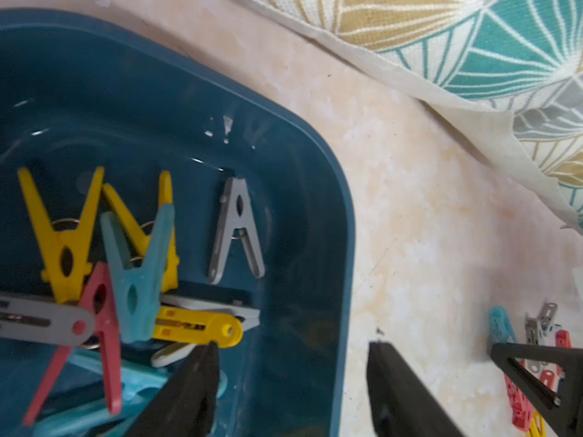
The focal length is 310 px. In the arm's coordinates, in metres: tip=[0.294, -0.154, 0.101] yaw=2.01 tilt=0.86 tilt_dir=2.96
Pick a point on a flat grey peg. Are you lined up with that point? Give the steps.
Flat grey peg: pixel (4, 315)
Where the gripper would land if lowered straight down: (221, 324)
Offset right in the image ≈ -0.077 m
Offset up in the image ≈ 0.010 m
Image right, in the arm's axes = (cos(yaw), sin(yaw)) = (cos(2.01), sin(2.01)) = (-0.425, 0.905)
Image up, in the arm's axes = (-sin(yaw), cos(yaw)) = (-0.905, -0.425)
Move = offset right × image right + offset up × image up = -0.077 × (-0.425, 0.905) + 0.010 × (-0.905, -0.425) = (0.024, -0.074) m
New position = tip + move = (0.294, -0.154) + (0.024, -0.074) = (0.318, -0.228) m
Distance to move = √(0.024² + (-0.074)²) = 0.078 m
Lined up (within 0.02 m)? 0.078 ≥ 0.02, so no
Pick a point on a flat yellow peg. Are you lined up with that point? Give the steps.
Flat yellow peg: pixel (196, 328)
Where the gripper would land if lowered straight down: (221, 324)
Offset right in the image ≈ -0.008 m
Offset up in the image ≈ -0.002 m
Image right, in the arm's axes = (cos(yaw), sin(yaw)) = (cos(2.01), sin(2.01)) = (-0.425, 0.905)
Image up, in the arm's axes = (-sin(yaw), cos(yaw)) = (-0.905, -0.425)
Move = offset right × image right + offset up × image up = -0.008 × (-0.425, 0.905) + (-0.002) × (-0.905, -0.425) = (0.005, -0.006) m
New position = tip + move = (0.294, -0.154) + (0.005, -0.006) = (0.299, -0.160) m
Distance to move = √(0.005² + (-0.006)²) = 0.008 m
Lined up (within 0.02 m)? 0.008 < 0.02, so yes
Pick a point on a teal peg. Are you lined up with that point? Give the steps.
Teal peg: pixel (138, 276)
Where the gripper would land if lowered straight down: (221, 324)
Offset right in the image ≈ -0.034 m
Offset up in the image ≈ 0.022 m
Image right, in the arm's axes = (cos(yaw), sin(yaw)) = (cos(2.01), sin(2.01)) = (-0.425, 0.905)
Image up, in the arm's axes = (-sin(yaw), cos(yaw)) = (-0.905, -0.425)
Move = offset right × image right + offset up × image up = -0.034 × (-0.425, 0.905) + 0.022 × (-0.905, -0.425) = (-0.005, -0.040) m
New position = tip + move = (0.294, -0.154) + (-0.005, -0.040) = (0.289, -0.194) m
Distance to move = √((-0.005)² + (-0.040)²) = 0.040 m
Lined up (within 0.02 m)? 0.040 ≥ 0.02, so no
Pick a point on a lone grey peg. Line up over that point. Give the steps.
Lone grey peg: pixel (238, 232)
Where the gripper would land if lowered straight down: (221, 324)
Offset right in the image ≈ 0.019 m
Offset up in the image ≈ 0.041 m
Image right, in the arm's axes = (cos(yaw), sin(yaw)) = (cos(2.01), sin(2.01)) = (-0.425, 0.905)
Image up, in the arm's axes = (-sin(yaw), cos(yaw)) = (-0.905, -0.425)
Move = offset right × image right + offset up × image up = 0.019 × (-0.425, 0.905) + 0.041 × (-0.905, -0.425) = (-0.045, 0.000) m
New position = tip + move = (0.294, -0.154) + (-0.045, 0.000) = (0.249, -0.154) m
Distance to move = √((-0.045)² + 0.000²) = 0.045 m
Lined up before the move (within 0.02 m)? 0.045 ≥ 0.02, so no
